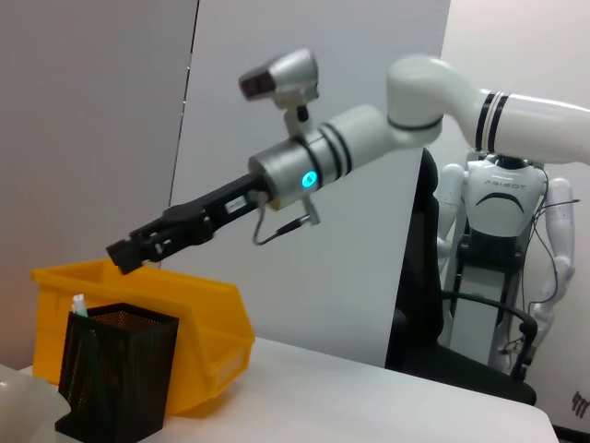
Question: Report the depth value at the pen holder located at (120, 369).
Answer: 0.48m

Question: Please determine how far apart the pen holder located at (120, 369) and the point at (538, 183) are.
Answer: 2.16m

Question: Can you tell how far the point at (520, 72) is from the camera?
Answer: 2.45m

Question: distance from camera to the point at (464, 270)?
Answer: 2.58m

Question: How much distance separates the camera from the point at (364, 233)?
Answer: 0.89m

